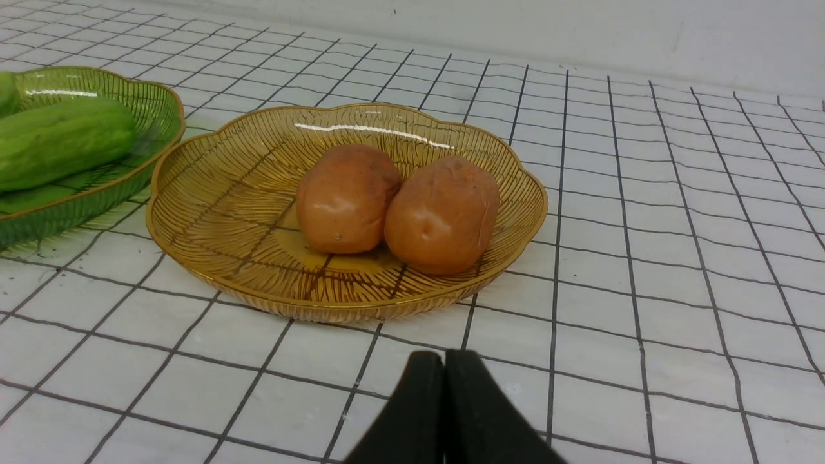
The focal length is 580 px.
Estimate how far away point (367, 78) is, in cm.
66.7
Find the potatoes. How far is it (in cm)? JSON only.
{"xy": [348, 196], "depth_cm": 34.5}
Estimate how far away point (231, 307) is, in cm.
33.7
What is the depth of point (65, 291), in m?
0.338
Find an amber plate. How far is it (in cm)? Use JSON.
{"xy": [213, 212], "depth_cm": 40.1}
